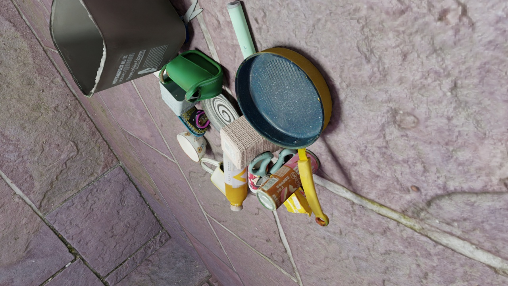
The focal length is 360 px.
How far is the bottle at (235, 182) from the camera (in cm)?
103.5
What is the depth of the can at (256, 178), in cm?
99.3
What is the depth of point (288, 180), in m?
0.741
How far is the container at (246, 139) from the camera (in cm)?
81.7
